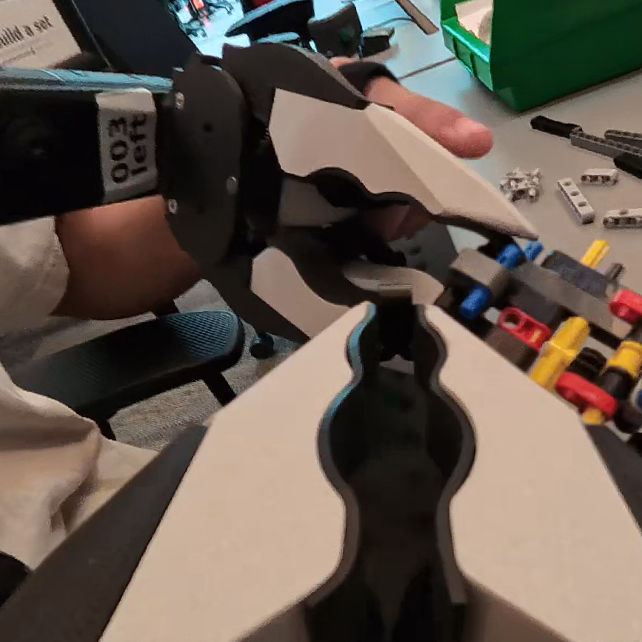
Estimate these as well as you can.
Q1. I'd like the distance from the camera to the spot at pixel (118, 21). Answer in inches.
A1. About 53in.

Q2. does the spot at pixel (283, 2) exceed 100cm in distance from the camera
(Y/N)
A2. Y.

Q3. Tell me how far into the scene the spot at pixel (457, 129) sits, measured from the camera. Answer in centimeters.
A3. About 22cm.

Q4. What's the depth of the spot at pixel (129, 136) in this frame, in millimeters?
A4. About 241mm.

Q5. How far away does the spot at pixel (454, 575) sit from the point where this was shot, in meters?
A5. About 0.07m.

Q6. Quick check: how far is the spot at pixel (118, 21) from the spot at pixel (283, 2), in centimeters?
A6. About 48cm.

